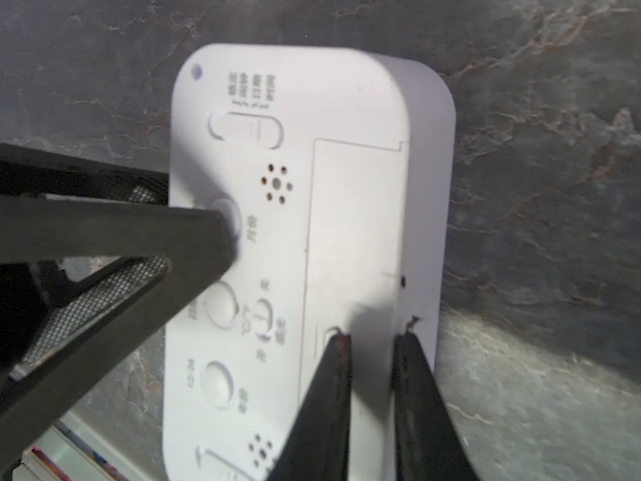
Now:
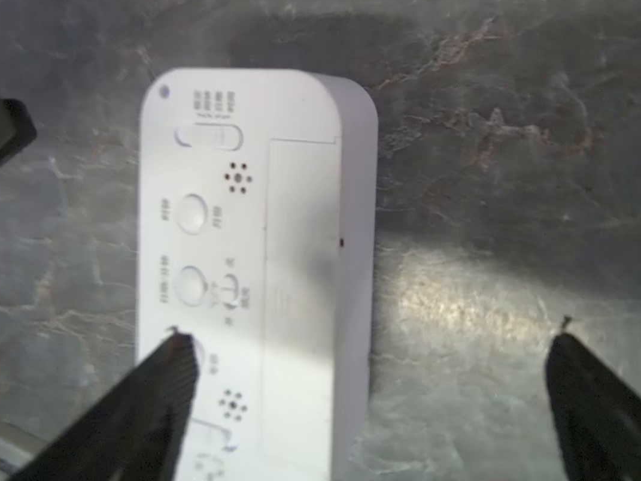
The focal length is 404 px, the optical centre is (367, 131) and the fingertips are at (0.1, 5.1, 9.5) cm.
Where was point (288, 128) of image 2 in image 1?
[339, 126]
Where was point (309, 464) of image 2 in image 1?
out of view
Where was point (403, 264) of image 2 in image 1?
[478, 299]
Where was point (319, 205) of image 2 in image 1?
[375, 229]
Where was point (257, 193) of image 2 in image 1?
[298, 205]
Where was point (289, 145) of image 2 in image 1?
[340, 148]
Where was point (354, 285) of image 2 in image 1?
[415, 330]
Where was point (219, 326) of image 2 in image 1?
[251, 359]
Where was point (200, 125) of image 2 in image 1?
[234, 115]
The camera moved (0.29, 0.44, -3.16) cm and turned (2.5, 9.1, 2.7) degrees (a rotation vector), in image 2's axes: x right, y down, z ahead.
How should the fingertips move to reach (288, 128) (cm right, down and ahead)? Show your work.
In image 1: (339, 126)
Lens distortion: small
Corrected for the turn = (339, 126) rotated by (-2.5, -9.1, -2.7) degrees = (273, 147)
Parallax in y = 147 − 128 = 19 px
Pixels from centre = 147 − 131 = 16 px
Depth = (focal length × move down − pixels from centre × move ahead) / parallax = (404 × 0.44 − 16 × (-3.16)) / 19 = (177.76 − (-50.56)) / 19 = 228.32 / 19 = 12.0 cm
Right of the camera = (x − centre x) × depth / focal length = (288 − 367) × 12.0 / 404 = -2.3 cm
Down from the camera = (y − centre y) × depth / focal length = (128 − 131) × 12.0 / 404 = -0.1 cm
From the fingertips = (right, down, depth) − fingertips = (-2.3, -0.1, 12.0) − (0.1, 5.1, 9.5) = (-2.4, -5.2, 2.5) cm
Between the fingers? no
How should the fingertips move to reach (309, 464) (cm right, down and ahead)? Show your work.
In image 1: out of view, so can't triangulate
Estimated depth ≈ 12.4 cm
Right of the camera ≈ -1.8 cm
Down from the camera ≈ 9.6 cm
From the fingertips = (right, down, depth) − fingertips = (-1.8, 9.6, 12.4) − (0.1, 5.1, 9.5) = (-1.9, 4.5, 2.9) cm
Between the fingers? no
